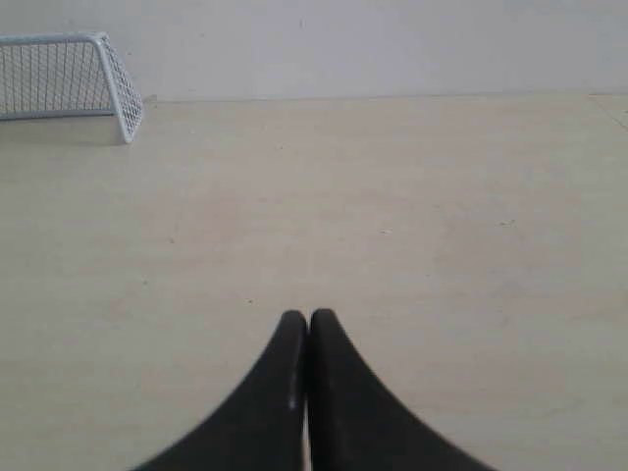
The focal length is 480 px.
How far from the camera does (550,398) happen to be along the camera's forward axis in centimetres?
28.5

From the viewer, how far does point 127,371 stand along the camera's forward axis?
30.6cm

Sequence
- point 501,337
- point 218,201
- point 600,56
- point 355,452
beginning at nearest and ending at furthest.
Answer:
point 355,452
point 501,337
point 218,201
point 600,56

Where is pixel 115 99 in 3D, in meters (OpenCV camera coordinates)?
(-0.222, -0.131, 0.549)

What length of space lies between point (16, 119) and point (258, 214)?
397mm

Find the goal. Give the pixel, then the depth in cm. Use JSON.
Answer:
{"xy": [73, 80], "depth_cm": 62.0}

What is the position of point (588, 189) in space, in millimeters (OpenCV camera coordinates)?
(260, -25, 460)

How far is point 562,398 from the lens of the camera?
285 millimetres

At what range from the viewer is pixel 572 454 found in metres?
0.258

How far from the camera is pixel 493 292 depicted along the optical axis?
0.357 meters

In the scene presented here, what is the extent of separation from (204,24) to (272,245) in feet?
1.163

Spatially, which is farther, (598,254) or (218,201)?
(218,201)

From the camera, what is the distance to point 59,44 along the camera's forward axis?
1.903 feet

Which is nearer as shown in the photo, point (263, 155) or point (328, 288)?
point (328, 288)

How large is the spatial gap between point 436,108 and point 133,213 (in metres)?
0.393

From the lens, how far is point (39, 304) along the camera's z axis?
358 mm

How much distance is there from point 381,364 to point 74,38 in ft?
1.594

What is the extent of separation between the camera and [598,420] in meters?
0.274
